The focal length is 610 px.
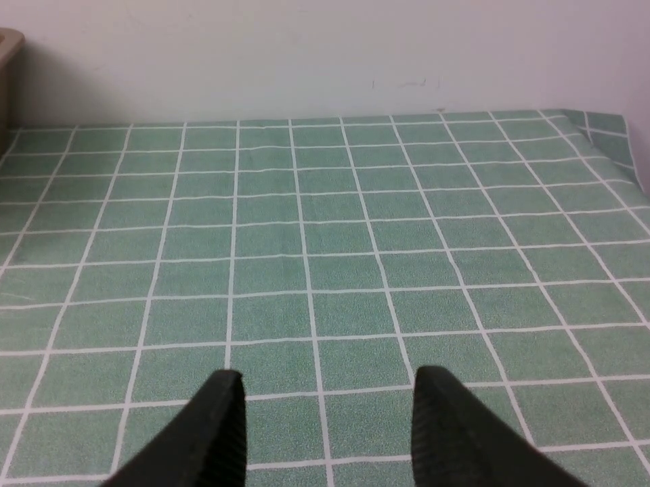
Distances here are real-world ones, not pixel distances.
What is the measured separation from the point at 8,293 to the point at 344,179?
9.94 inches

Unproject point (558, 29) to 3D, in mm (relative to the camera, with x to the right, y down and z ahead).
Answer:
(208, -191, 559)

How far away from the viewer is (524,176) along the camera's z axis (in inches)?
19.60

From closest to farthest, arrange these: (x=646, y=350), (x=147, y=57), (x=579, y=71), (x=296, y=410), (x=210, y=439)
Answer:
(x=210, y=439) → (x=296, y=410) → (x=646, y=350) → (x=147, y=57) → (x=579, y=71)

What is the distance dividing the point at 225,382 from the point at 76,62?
19.66 inches

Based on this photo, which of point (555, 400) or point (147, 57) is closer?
point (555, 400)

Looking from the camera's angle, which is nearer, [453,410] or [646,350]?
[453,410]

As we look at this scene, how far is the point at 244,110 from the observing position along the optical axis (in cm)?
57.2

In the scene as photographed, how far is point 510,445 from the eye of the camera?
85 millimetres

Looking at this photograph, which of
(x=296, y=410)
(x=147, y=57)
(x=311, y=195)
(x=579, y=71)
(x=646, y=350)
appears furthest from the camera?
(x=579, y=71)

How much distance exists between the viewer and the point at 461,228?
1.424 feet

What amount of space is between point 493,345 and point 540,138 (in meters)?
0.28

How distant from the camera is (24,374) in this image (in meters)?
0.31

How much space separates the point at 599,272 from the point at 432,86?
0.26 m

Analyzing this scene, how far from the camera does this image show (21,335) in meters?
0.34

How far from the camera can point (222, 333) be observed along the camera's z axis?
341mm

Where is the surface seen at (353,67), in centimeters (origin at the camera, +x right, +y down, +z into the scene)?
(2.5, -15.9, 56.0)

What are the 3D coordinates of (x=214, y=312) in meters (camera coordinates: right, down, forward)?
(-0.064, 0.040, 0.356)

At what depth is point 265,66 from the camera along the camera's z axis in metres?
0.55

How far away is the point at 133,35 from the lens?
1.712 feet

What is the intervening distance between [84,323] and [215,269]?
3.33 inches

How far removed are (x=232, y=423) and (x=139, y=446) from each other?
0.666 feet

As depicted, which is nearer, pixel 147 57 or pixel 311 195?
pixel 311 195
